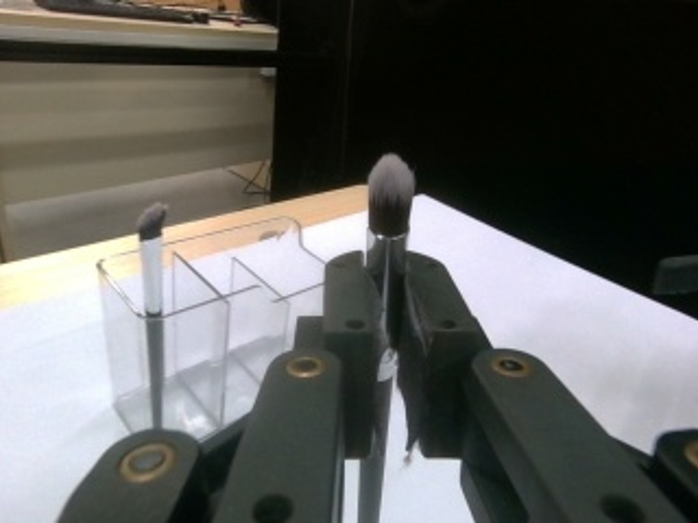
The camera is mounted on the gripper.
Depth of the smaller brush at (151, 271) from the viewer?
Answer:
~0.19 metres
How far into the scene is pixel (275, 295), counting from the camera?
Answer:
~0.27 metres
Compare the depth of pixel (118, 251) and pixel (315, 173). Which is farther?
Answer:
Pixel (315, 173)
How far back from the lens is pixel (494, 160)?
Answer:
~1.16 metres
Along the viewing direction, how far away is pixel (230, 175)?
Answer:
~2.12 metres
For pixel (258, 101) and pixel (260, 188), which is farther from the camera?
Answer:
Pixel (260, 188)
